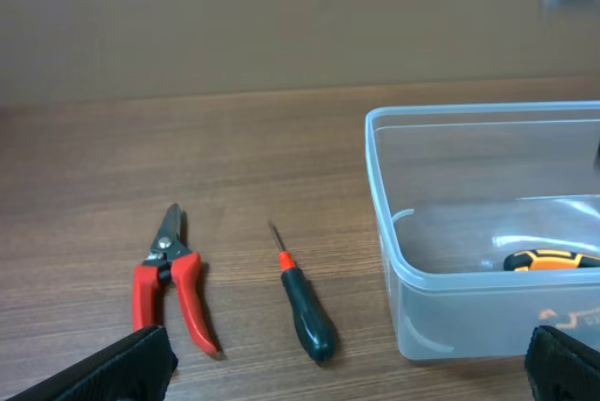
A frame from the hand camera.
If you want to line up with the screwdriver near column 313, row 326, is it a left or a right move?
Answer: left
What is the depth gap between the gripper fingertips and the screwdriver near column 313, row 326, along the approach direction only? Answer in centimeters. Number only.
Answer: 12.0
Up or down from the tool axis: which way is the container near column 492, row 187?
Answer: down
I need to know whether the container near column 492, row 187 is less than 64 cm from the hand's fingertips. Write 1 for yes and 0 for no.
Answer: 1
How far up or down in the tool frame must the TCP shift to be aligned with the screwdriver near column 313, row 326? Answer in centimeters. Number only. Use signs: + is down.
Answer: 10.6
